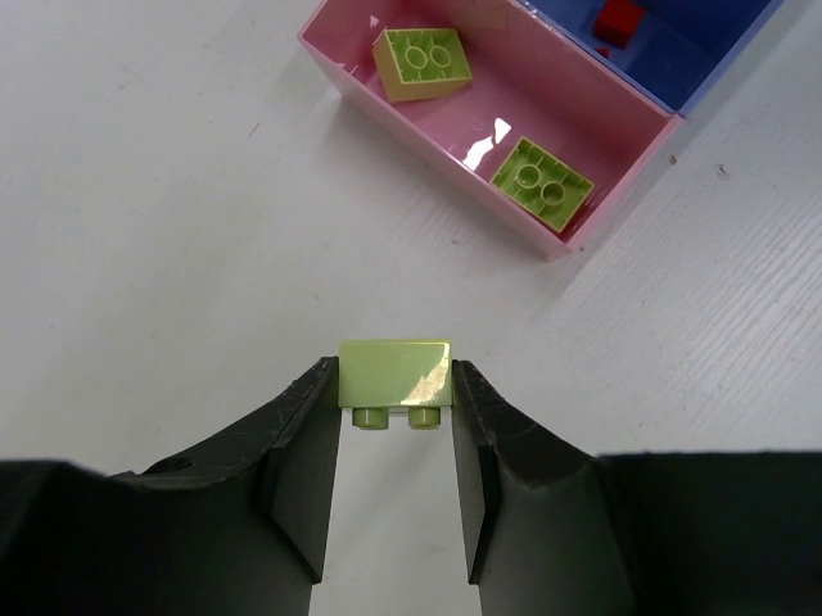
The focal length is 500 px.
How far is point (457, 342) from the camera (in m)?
0.31
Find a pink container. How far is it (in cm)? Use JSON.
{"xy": [537, 89], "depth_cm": 28.0}
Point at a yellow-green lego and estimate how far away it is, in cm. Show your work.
Location: (420, 63)
Edges: (378, 67), (467, 58)
Apparent span = sqrt((467 - 378)^2 + (67 - 58)^2) = 89 px
Physical span: about 5.2 cm
Depth = focal length * physical span / apparent span = 500 * 5.2 / 89 = 29.2 cm
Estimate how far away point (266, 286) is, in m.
0.32
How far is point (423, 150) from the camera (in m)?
0.27
